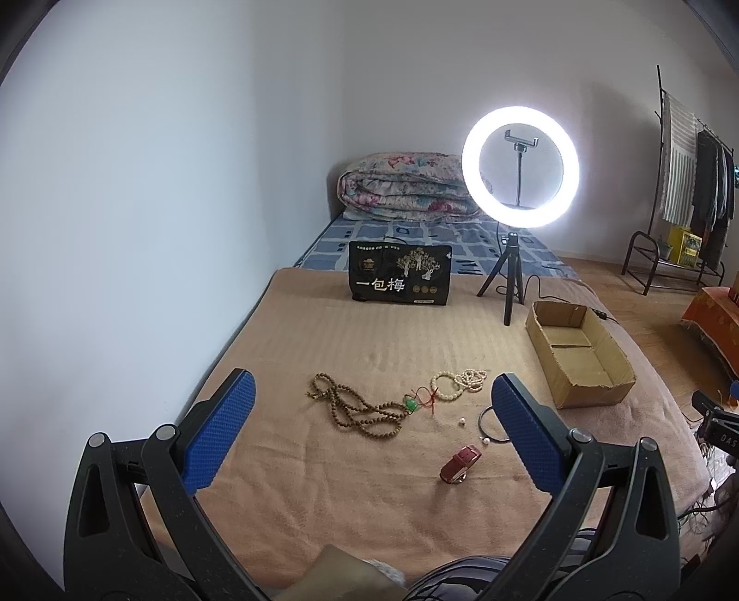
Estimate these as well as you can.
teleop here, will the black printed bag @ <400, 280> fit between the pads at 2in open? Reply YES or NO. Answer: NO
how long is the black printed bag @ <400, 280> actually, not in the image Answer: 9.4in
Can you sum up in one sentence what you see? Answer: I see a bed covered with a tan blanket, with beaded jewelry, a small red item, a black printed package, an open cardboard box and a lit ring light on it.
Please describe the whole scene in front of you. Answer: I am facing a bed in a room with plain white walls, and a tan blanket covers the near part of the bed. Strings of beads, a small red item, a black printed package, an open cardboard box and a glowing ring light on a tripod are set out on it. Folded floral bedding lies at the far end, and a rack with hanging clothes stands on the wooden floor to the right.
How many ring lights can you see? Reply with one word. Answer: One
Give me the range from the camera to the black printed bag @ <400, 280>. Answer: 25.8in
